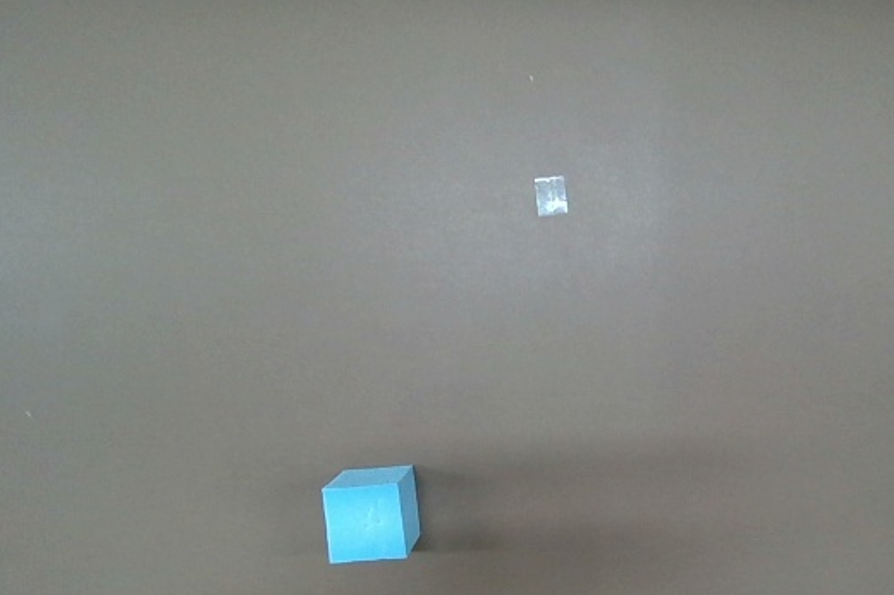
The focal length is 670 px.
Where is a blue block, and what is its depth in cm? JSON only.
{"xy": [372, 506], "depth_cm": 52.8}
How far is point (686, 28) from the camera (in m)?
0.520
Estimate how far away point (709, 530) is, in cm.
58.2
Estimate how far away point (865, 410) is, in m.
0.566
